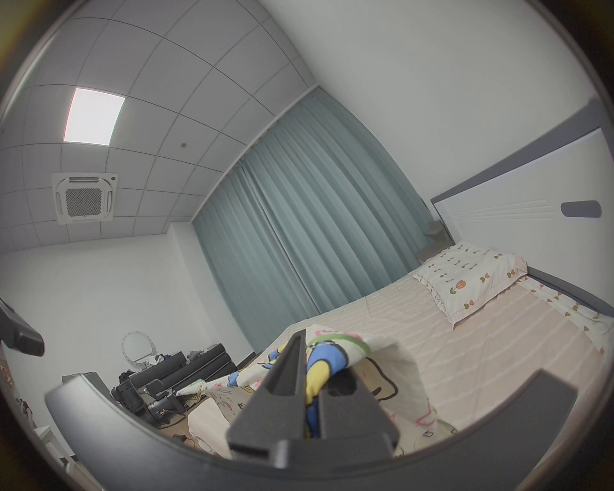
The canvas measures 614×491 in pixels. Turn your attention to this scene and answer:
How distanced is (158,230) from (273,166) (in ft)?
8.51

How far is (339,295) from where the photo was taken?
6.210 feet

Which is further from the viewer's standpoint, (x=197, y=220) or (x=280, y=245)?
(x=197, y=220)

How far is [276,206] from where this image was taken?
211.6 centimetres

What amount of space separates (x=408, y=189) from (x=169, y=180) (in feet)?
10.00

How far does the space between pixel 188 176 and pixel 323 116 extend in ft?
6.83

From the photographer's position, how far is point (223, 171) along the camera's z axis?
239.1 cm

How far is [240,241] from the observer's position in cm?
245.7

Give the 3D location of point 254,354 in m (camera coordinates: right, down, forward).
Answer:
(-0.947, 1.989, 2.609)

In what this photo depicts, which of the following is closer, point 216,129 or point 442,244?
point 442,244

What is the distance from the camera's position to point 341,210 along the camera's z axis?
1.79m

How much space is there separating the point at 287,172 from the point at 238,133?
2.969 ft

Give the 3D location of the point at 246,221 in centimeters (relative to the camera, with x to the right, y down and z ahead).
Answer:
(-89.4, -36.5, 236.0)

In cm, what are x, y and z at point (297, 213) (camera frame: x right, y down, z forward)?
(-11.1, -39.5, 200.7)

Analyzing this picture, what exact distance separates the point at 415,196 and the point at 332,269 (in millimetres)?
1204

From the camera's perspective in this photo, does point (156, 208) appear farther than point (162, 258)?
No

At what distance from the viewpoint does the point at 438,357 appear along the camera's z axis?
1.253ft

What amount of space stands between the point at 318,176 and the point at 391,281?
1437 millimetres

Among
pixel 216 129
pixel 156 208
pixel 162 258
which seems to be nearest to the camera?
pixel 216 129

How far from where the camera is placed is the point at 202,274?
105.91 inches

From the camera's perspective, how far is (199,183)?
229.3 centimetres

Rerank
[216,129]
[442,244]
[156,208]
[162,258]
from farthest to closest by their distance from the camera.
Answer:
[162,258]
[156,208]
[216,129]
[442,244]

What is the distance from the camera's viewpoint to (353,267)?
5.898ft
